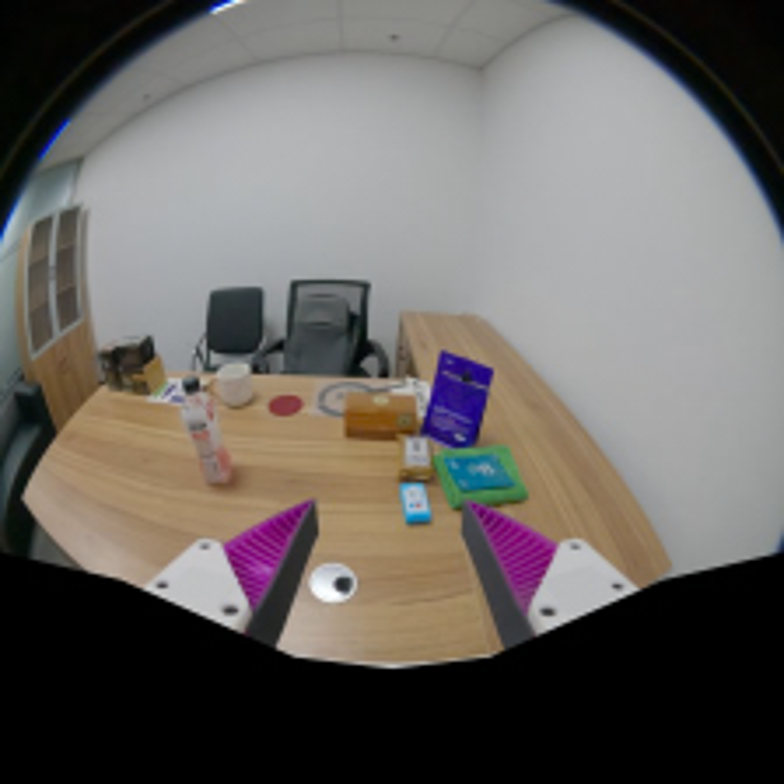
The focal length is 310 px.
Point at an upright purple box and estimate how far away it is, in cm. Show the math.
Position in the image: (460, 397)
Endpoints: (433, 395), (484, 407)
Span in pixels = √((484 − 433)² + (407 − 395)²) = 52 px
Real span ≈ 11.1 cm
Depth = focal length × real span / span in pixels = 310 × 11.1 / 52 = 66.2 cm
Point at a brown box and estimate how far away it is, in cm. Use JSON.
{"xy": [376, 414], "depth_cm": 62.5}
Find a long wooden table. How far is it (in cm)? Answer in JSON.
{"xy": [211, 516], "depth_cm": 42.4}
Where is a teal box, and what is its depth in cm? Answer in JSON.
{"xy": [481, 474], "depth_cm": 53.4}
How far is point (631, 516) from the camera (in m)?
0.456
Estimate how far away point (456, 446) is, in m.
0.639
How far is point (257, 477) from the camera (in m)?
0.522
